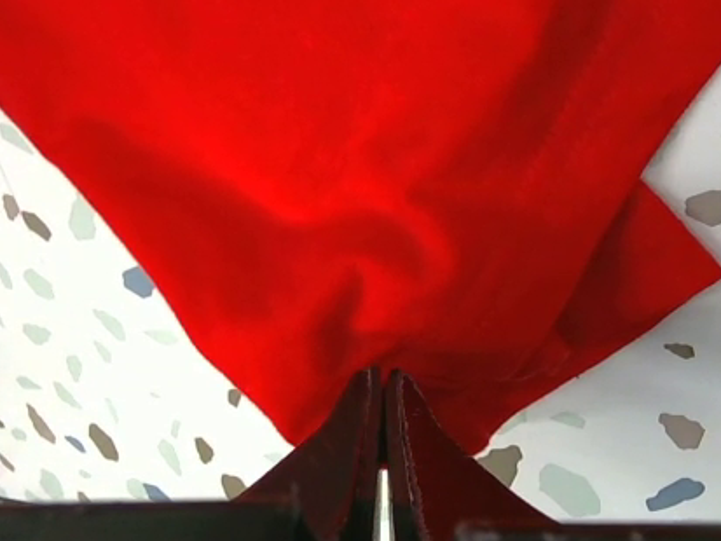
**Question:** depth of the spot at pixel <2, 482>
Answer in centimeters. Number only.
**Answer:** 36

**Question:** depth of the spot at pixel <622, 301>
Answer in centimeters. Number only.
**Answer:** 14

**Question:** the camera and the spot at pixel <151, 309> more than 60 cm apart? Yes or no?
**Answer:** no

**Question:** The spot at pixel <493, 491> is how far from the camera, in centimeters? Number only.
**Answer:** 8

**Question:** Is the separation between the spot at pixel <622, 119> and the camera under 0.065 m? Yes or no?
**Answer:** no

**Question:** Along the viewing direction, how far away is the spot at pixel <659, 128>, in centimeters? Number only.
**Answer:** 13

